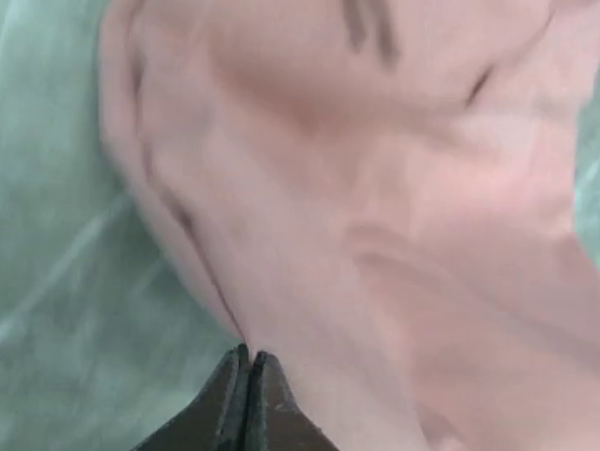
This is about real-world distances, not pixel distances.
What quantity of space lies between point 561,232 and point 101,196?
0.24 meters

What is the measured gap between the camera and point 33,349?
9.55 inches

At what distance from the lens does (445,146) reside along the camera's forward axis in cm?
31.0

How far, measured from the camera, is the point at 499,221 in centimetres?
33.0

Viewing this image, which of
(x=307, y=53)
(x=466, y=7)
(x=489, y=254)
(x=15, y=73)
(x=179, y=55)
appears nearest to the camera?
(x=15, y=73)

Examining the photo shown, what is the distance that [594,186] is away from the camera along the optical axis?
0.40 metres

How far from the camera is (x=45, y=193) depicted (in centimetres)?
23.4

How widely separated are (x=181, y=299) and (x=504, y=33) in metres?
0.19

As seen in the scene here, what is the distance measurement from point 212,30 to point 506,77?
0.15 metres

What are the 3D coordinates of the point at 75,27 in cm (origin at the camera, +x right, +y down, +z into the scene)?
(-7.8, -6.8, 22.9)

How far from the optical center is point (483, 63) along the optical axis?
0.31 meters

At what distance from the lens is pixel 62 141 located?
23.4cm

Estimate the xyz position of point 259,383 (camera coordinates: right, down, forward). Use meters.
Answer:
(-0.008, 0.030, 0.119)

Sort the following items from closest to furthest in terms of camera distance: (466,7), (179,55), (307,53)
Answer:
(179,55) < (307,53) < (466,7)

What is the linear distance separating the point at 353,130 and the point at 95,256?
121mm

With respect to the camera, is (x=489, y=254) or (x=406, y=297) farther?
(x=489, y=254)

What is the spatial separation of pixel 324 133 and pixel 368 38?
1.69 inches

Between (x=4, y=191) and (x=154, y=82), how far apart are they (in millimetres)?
66

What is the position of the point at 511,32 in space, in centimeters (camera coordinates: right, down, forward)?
(9.6, -8.8, 30.8)

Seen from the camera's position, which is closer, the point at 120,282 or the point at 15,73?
the point at 15,73

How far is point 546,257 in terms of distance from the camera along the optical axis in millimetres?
328

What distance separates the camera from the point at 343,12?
0.27 m

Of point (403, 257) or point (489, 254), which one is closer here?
point (403, 257)
